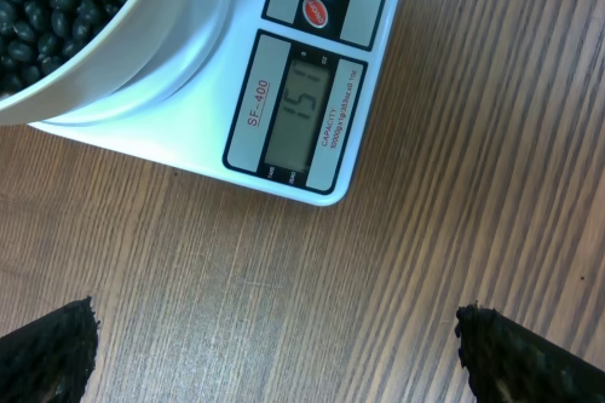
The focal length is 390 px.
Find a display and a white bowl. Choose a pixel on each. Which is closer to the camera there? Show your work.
Display: at (299, 111), depth ≈ 18.8 cm
White bowl: at (94, 74), depth ≈ 11.5 cm
Compare the depths: 11.5 < 18.8
Closer to the camera: white bowl
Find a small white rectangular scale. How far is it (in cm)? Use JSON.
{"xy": [258, 126], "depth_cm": 18.7}
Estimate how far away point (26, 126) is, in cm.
20.9
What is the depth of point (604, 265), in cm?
20.3
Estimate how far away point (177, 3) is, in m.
0.130
